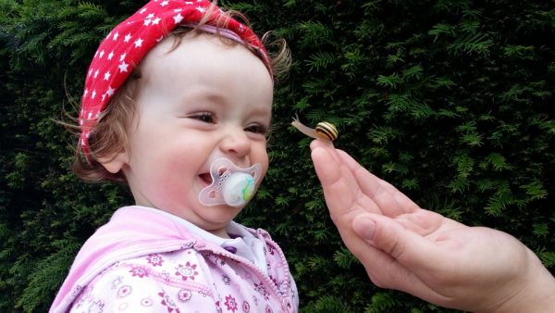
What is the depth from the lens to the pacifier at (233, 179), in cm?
28.5
